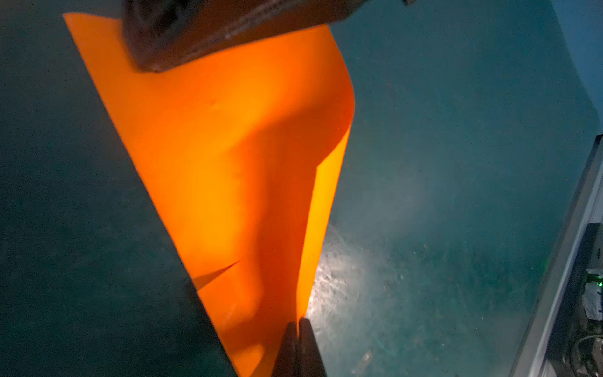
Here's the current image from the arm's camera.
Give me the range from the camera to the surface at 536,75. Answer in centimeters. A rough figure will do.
About 25cm.
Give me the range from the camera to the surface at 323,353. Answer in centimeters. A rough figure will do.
About 10cm.
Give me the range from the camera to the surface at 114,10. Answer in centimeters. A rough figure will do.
About 8cm.
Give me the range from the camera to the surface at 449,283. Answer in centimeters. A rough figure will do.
About 15cm.
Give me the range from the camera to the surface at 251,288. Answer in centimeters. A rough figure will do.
About 9cm.
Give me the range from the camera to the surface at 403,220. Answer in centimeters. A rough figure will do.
About 13cm.
